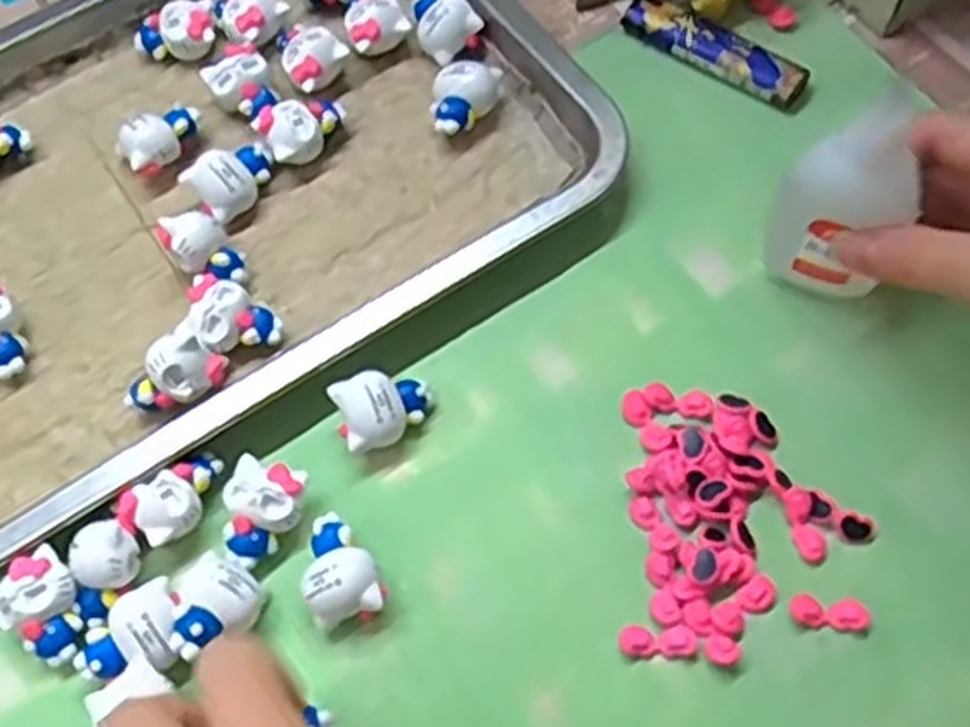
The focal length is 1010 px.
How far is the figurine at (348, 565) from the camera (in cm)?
32.1
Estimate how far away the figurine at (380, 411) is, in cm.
34.6
